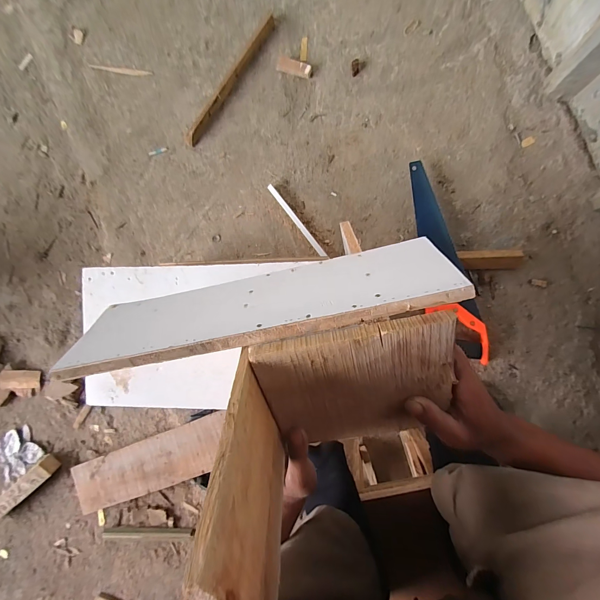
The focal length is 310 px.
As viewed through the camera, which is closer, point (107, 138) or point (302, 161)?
point (302, 161)

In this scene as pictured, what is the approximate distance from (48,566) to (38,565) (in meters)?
0.03

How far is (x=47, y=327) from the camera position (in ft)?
2.75

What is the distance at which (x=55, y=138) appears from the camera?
833 millimetres

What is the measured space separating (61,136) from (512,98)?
1100mm

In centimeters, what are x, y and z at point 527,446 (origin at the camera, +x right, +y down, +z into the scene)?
(23.1, 14.9, 31.7)

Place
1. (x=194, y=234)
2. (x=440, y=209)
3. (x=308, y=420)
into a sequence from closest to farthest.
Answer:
1. (x=308, y=420)
2. (x=440, y=209)
3. (x=194, y=234)

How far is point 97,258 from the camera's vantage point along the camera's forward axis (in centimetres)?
82.3

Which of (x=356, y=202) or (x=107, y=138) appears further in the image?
(x=107, y=138)

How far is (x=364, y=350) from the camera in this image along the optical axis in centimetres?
27.3

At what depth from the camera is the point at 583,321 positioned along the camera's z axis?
63.6 centimetres

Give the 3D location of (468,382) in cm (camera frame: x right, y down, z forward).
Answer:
(16.3, 8.0, 30.3)

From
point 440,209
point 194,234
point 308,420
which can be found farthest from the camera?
point 194,234

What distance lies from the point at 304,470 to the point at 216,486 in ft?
0.56

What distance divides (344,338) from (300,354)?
0.04 m

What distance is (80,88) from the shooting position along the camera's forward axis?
821mm

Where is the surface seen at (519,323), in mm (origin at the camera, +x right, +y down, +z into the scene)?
(461, 48, 656)

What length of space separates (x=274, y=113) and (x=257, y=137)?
2.68 inches

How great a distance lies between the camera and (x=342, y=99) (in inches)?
28.27

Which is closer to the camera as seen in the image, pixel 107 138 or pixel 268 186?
pixel 268 186

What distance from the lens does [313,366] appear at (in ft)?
0.93

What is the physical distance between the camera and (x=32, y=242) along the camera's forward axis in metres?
0.84

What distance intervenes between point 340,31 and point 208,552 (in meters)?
0.95
